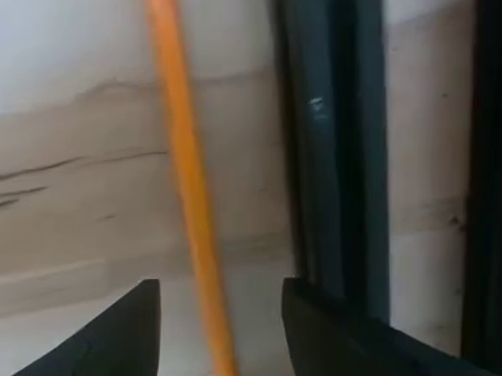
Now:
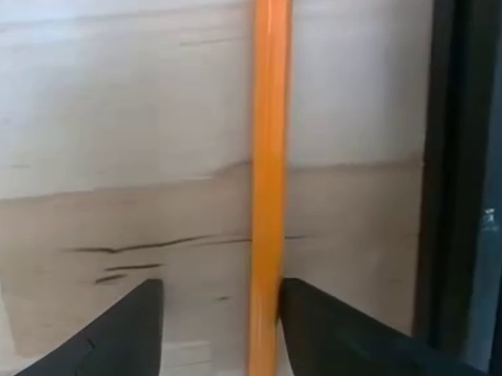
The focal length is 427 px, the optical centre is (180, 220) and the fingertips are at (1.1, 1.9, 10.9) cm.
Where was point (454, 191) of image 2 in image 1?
[294, 92]
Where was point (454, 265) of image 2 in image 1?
[303, 162]
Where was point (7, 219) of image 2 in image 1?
out of view
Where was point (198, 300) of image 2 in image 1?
[85, 221]
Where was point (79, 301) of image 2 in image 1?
out of view
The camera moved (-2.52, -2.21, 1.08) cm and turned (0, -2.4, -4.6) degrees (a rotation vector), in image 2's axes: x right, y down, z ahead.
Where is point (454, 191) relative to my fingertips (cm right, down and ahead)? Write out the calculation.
Match in image 1: (294, 92)
Lens distortion: small
Corrected for the turn = (294, 92) rotated by (0, 2.4, 4.6) degrees = (323, 101)
Disparity in x = 323 - 454 = -131 px
Pixels from centre = 323 - 180 = 143 px
Depth = (focal length * move right - pixels from centre * move ahead) / disparity = (427 * (-2.52) - 143 * 1.08) / (-131) = (-1076.04 - 154.44) / (-131) = -1230.48 / (-131) = 9.4 cm
Right of the camera = (x - centre x) * depth / focal length = (454 - 180) * 9.4 / 427 = 6.0 cm
Down from the camera = (y - centre y) * depth / focal length = (191 - 220) * 9.4 / 427 = -0.6 cm
Offset = (right, down, depth) - fingertips = (6.0, -0.6, 9.4) - (1.1, 1.9, 10.9) = (4.9, -2.5, -1.5) cm
If I closed now, would that point be between the fingertips? no
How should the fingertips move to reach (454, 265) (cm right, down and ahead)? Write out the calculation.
Match in image 1: (303, 162)
Lens distortion: small
Corrected for the turn = (303, 162) rotated by (0, 2.4, 4.6) degrees = (327, 172)
Disparity in x = 327 - 454 = -127 px
Pixels from centre = 327 - 180 = 147 px
Depth = (focal length * move right - pixels from centre * move ahead) / disparity = (427 * (-2.52) - 147 * 1.08) / (-127) = (-1076.04 - 158.76) / (-127) = -1234.8 / (-127) = 9.7 cm
Right of the camera = (x - centre x) * depth / focal length = (454 - 180) * 9.7 / 427 = 6.2 cm
Down from the camera = (y - centre y) * depth / focal length = (265 - 220) * 9.7 / 427 = 1.0 cm
Offset = (right, down, depth) - fingertips = (6.2, 1.0, 9.7) - (1.1, 1.9, 10.9) = (5.1, -0.9, -1.2) cm
If I closed now, would that point be between the fingertips? no
